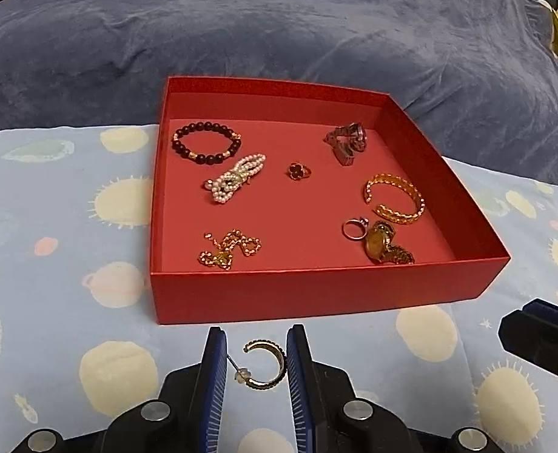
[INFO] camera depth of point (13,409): 0.149 m
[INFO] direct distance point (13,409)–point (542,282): 0.432 m
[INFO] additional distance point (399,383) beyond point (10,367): 0.044 m
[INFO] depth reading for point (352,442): 0.071 m
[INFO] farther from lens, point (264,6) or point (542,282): Point (264,6)
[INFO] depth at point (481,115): 0.829 m
